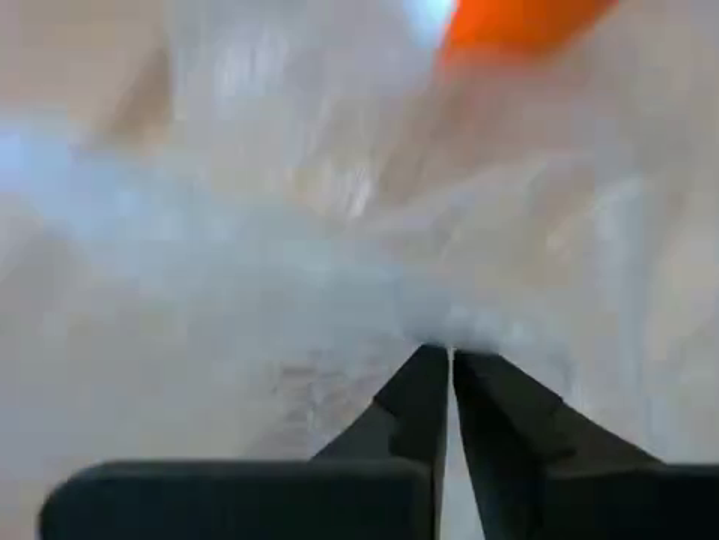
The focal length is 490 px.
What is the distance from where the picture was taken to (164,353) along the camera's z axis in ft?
0.593

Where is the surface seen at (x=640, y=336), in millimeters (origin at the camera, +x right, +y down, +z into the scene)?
(127, 30, 206)

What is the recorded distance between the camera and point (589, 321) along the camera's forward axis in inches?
8.08

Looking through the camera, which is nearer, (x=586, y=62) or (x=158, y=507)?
(x=158, y=507)

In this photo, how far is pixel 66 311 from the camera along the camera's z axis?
180mm

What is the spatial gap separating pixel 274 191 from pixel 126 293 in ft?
0.217

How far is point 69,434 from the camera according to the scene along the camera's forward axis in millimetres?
172

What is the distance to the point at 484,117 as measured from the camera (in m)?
0.221

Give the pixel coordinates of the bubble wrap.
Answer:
[433, 318]

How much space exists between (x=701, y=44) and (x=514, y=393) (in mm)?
274

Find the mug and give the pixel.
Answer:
(525,23)

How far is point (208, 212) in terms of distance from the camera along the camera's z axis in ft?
0.638

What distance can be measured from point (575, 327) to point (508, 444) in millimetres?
157

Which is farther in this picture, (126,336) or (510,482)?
(126,336)

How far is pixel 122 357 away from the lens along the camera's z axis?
0.586 ft

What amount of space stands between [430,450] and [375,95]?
0.598 ft

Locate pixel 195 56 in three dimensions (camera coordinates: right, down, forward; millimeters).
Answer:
(-67, -88, 206)

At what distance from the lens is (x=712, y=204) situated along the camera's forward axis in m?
0.228

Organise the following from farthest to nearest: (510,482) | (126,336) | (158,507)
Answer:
(126,336), (510,482), (158,507)
